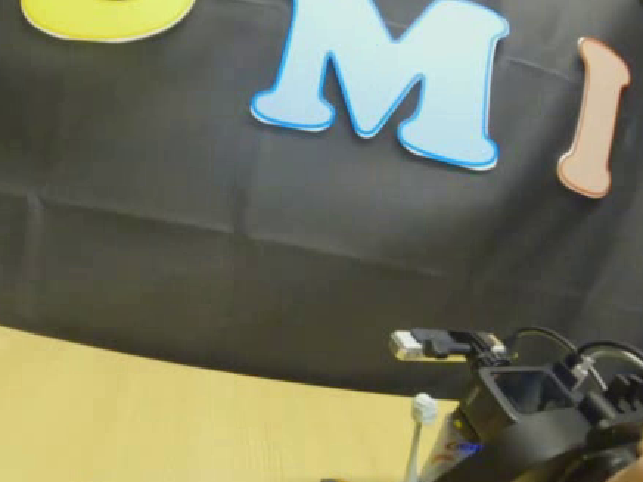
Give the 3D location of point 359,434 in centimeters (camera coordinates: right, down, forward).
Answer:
(6.5, 30.6, 61.9)

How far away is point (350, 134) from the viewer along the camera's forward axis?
0.789 metres

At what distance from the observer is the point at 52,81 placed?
25.70 inches

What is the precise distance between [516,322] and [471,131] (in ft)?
1.379

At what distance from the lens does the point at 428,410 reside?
0.334 metres

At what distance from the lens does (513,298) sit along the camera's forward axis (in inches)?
34.45

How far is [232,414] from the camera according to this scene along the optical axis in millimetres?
581

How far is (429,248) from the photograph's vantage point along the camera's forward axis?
846 millimetres

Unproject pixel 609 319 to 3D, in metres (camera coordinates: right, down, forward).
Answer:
(0.692, 0.181, 0.950)

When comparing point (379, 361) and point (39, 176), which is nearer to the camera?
point (39, 176)

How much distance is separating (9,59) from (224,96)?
0.386 metres

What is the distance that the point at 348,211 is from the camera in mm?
806

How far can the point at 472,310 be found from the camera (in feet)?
2.864

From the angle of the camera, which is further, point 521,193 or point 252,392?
point 521,193

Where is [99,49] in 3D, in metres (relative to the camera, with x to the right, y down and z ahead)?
(-0.346, -0.376, 0.666)

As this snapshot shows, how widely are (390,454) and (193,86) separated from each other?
0.702 metres

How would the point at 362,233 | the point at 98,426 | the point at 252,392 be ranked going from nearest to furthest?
the point at 98,426, the point at 252,392, the point at 362,233

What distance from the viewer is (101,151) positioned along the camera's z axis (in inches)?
27.33

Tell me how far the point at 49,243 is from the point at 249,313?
371 millimetres

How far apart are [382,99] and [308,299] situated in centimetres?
41.4

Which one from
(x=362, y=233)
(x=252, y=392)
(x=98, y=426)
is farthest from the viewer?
(x=362, y=233)

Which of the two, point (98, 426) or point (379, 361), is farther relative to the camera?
point (379, 361)

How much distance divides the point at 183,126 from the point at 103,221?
0.731 feet
